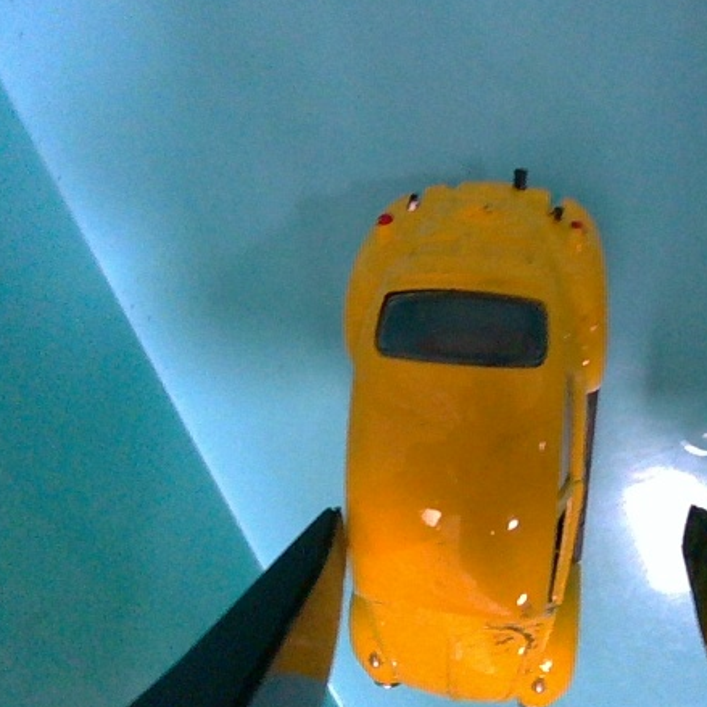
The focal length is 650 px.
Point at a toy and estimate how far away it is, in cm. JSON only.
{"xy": [471, 467], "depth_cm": 9.1}
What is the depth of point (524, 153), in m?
0.121
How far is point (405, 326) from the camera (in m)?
0.096
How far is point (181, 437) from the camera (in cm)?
14.9
